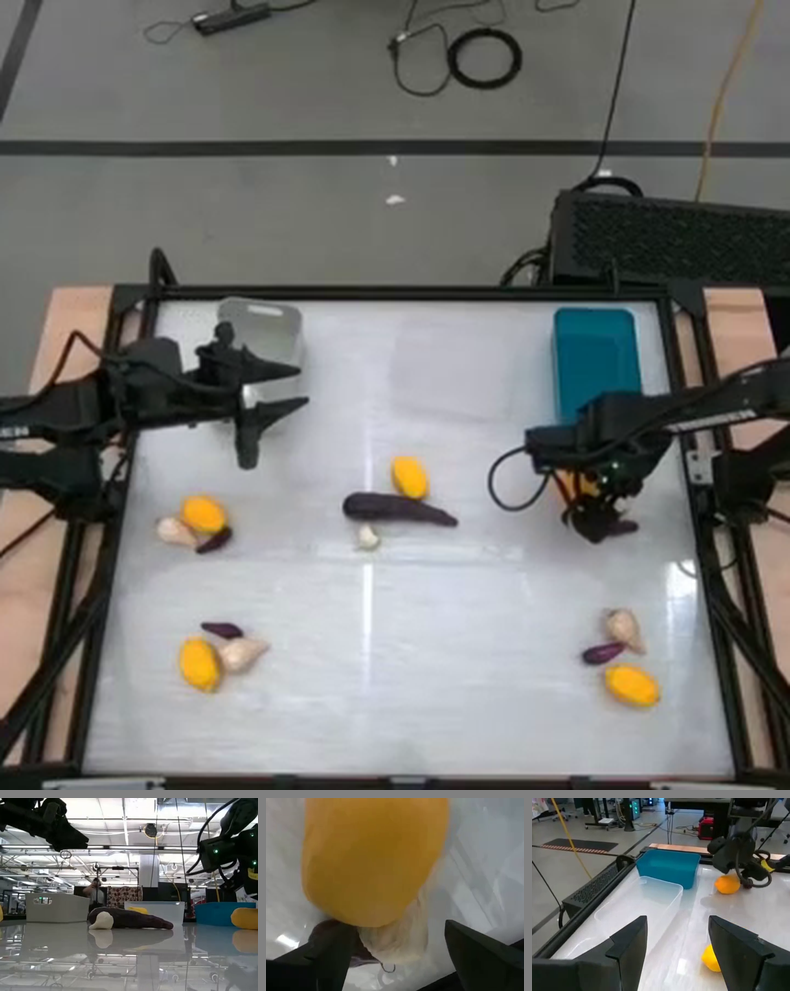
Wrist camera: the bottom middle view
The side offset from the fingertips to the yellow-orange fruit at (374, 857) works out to 1.4 centimetres to the left.
